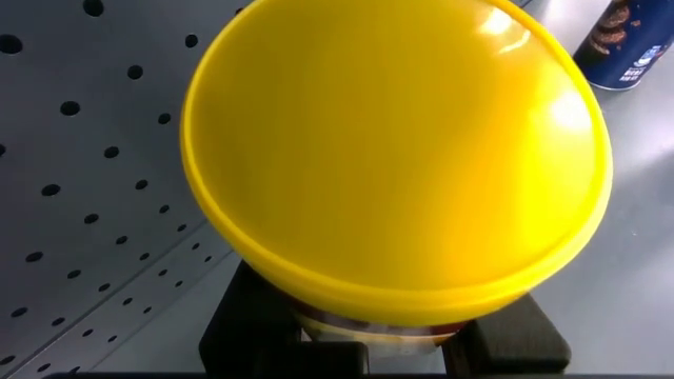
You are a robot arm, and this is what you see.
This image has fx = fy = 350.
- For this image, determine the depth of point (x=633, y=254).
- About 258 millimeters from the camera.
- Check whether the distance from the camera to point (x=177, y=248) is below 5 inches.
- no
